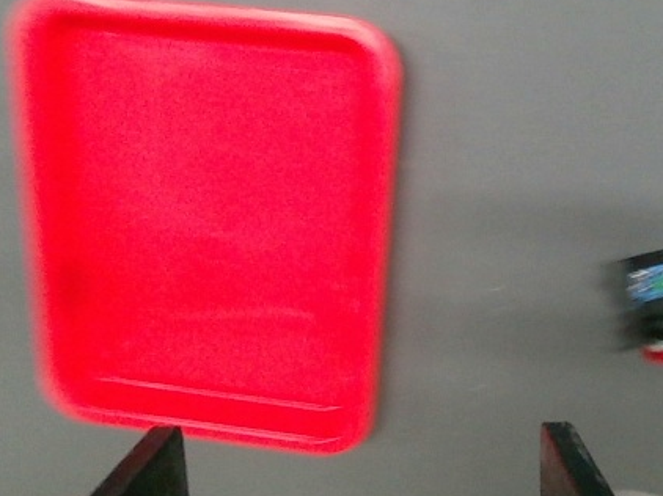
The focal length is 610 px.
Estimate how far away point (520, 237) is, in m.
0.44
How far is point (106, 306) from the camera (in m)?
0.49
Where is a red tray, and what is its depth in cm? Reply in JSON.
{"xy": [208, 145], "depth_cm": 44.4}
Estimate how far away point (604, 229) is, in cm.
43.7
